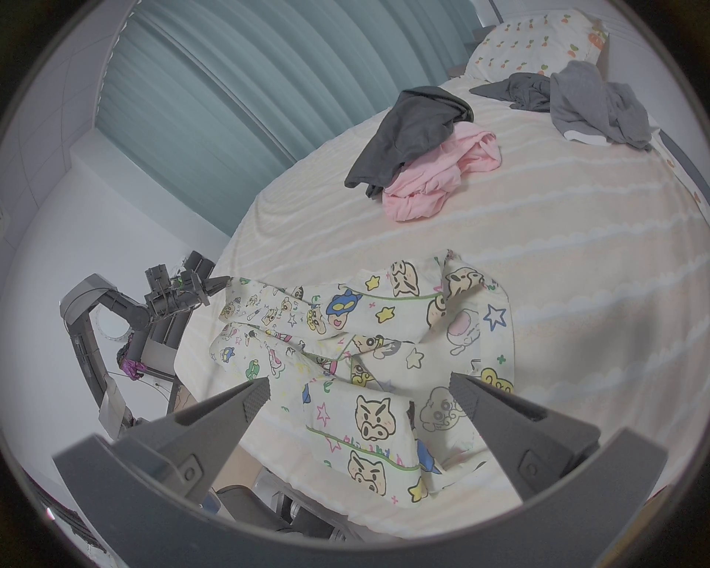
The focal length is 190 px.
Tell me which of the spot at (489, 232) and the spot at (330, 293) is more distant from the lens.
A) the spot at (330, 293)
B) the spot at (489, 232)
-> A)
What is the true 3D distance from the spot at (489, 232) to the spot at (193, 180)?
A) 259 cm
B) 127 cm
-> A)
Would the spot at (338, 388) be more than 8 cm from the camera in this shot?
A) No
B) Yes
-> B)
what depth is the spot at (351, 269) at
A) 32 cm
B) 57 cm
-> A)
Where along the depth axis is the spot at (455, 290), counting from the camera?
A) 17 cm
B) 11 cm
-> A)
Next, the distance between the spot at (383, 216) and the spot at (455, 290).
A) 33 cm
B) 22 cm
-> B)
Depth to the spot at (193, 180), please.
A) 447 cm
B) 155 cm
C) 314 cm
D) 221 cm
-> B)
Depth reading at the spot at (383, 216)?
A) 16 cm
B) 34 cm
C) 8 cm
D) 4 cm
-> B)
